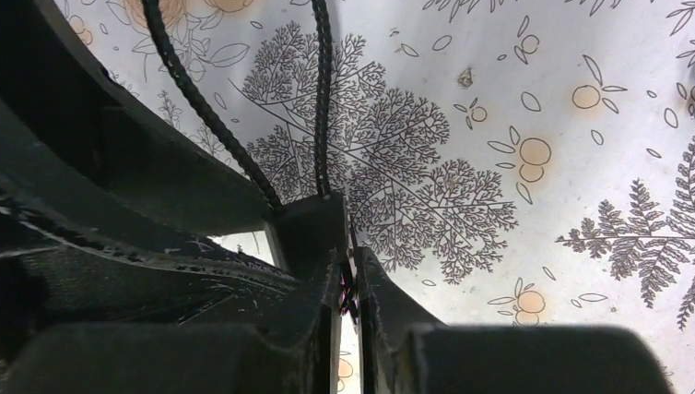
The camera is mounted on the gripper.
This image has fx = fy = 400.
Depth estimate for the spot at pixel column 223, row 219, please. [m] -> The camera is separated from the spot at pixel column 223, row 219 by 0.162 m.
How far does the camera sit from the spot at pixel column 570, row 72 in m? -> The estimated depth of the spot at pixel column 570, row 72 from the camera is 0.137 m.
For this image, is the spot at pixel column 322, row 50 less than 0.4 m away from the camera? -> Yes
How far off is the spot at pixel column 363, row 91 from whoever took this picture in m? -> The spot at pixel column 363, row 91 sits 0.161 m from the camera.
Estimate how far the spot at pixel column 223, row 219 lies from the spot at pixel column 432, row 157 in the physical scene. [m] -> The estimated distance from the spot at pixel column 223, row 219 to the spot at pixel column 432, row 157 is 0.088 m.
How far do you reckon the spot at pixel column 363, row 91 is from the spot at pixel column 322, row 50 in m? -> Between the spot at pixel column 363, row 91 and the spot at pixel column 322, row 50, the distance is 0.024 m.
